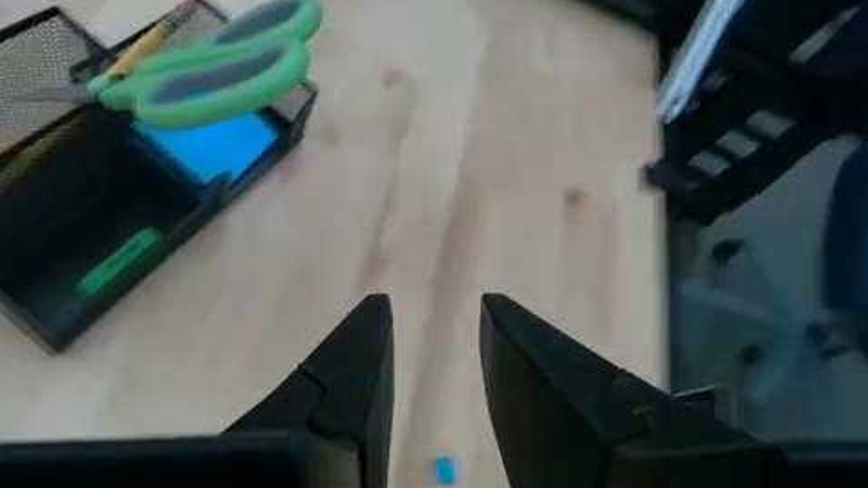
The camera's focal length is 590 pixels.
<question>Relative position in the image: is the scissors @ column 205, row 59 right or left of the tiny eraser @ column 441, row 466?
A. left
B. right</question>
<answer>A</answer>
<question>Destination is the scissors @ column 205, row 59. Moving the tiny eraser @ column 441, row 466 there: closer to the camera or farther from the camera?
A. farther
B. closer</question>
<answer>B</answer>
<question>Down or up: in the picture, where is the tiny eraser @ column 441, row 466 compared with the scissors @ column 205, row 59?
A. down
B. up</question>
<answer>A</answer>
